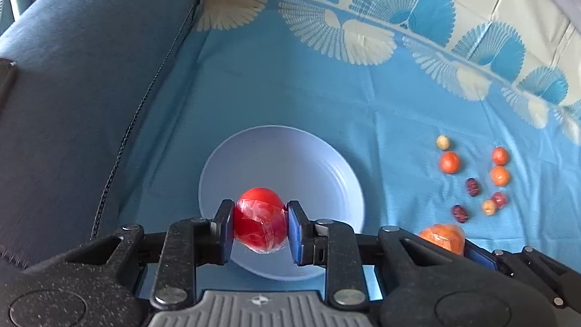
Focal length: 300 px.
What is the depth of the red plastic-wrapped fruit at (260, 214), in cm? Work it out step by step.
Real size: about 3.0 cm
Edges: (260, 187), (260, 252)
Size in pixels = 252 - 187 = 65 px
Depth = focal length * real size / size in pixels = 300 * 3.0 / 65 = 13.8 cm
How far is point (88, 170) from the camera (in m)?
0.25
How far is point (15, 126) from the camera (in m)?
0.18
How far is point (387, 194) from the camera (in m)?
0.39
